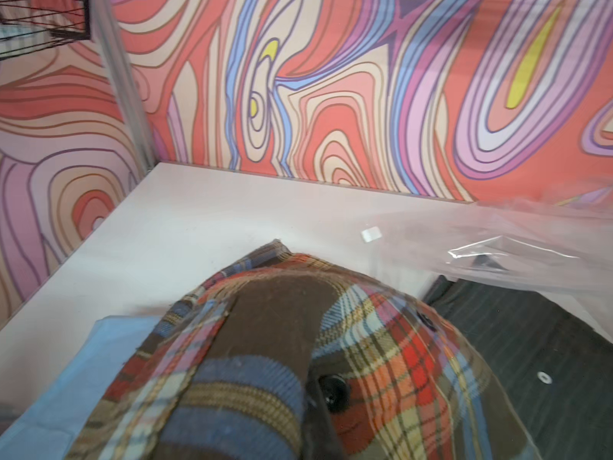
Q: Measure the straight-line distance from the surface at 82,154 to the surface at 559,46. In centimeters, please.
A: 82.9 centimeters.
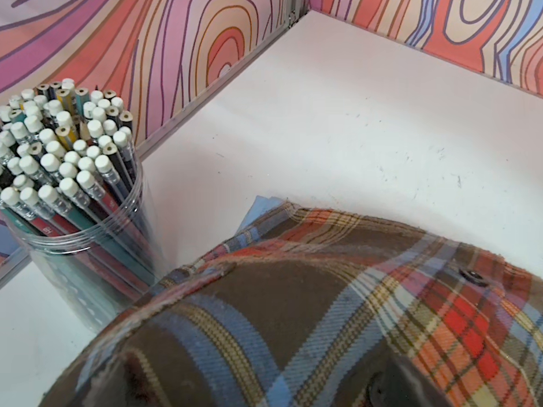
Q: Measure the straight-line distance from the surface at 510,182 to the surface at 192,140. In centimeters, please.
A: 36.9 centimeters.
